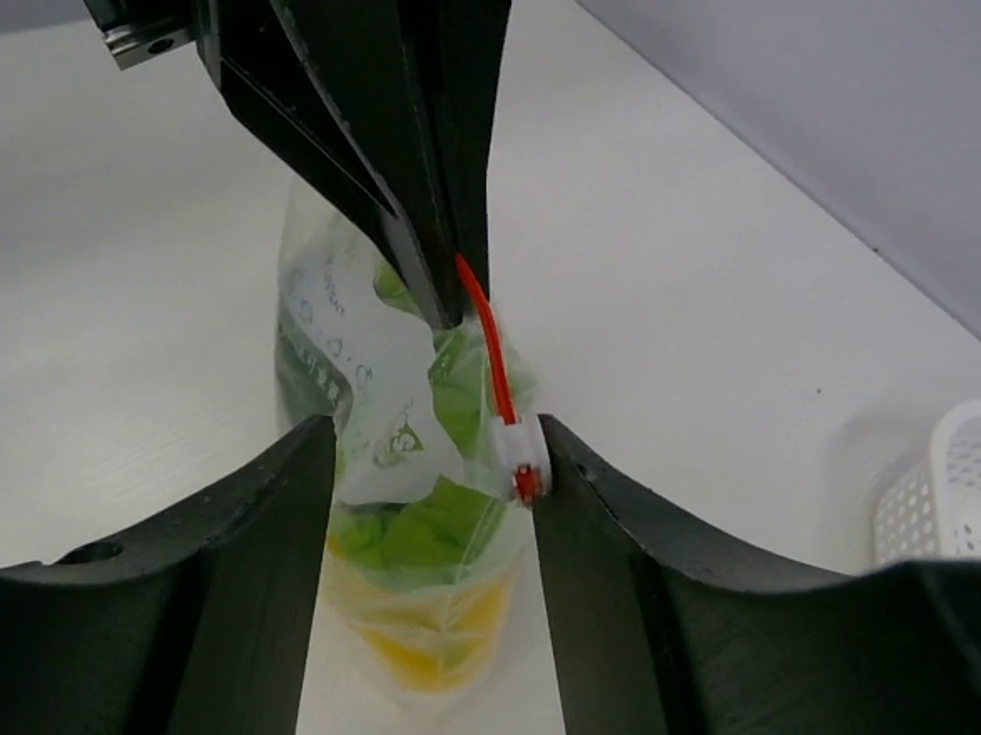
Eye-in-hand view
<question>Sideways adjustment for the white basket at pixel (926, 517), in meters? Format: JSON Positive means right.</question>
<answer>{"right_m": 0.272}</answer>
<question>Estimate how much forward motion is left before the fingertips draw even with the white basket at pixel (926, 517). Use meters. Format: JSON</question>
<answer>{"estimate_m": 0.075}</answer>
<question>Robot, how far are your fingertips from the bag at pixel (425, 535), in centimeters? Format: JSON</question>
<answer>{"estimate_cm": 5.2}</answer>
